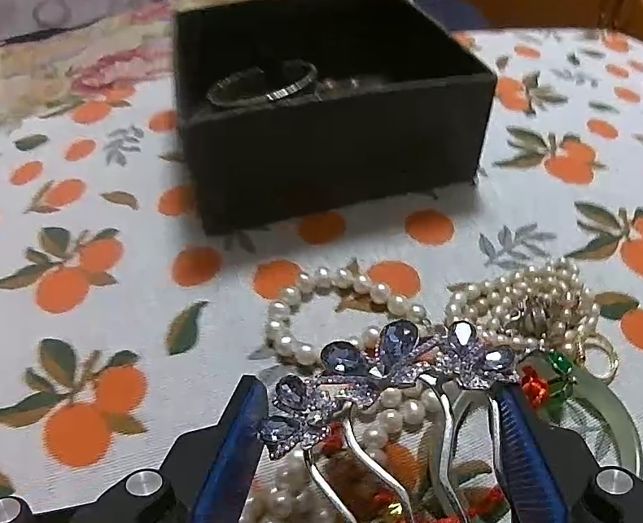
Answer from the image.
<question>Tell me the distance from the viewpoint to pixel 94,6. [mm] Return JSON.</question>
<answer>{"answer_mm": 1697}</answer>
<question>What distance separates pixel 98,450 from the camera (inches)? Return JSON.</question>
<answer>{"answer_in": 5.8}</answer>
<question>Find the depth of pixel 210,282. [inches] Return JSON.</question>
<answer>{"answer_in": 7.6}</answer>
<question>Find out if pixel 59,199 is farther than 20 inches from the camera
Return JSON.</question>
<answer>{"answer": false}</answer>
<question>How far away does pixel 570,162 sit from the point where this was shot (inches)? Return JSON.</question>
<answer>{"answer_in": 9.5}</answer>
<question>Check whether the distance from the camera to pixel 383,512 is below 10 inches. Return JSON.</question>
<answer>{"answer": true}</answer>
